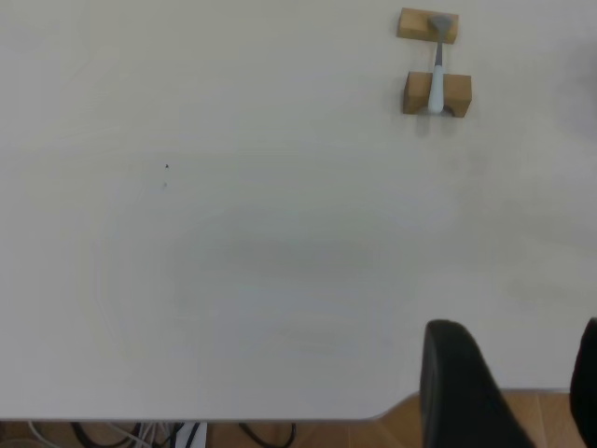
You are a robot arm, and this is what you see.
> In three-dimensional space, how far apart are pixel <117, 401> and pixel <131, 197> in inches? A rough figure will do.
7 inches
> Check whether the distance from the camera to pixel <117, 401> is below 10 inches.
no
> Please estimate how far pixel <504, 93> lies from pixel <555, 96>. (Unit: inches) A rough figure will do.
2 inches
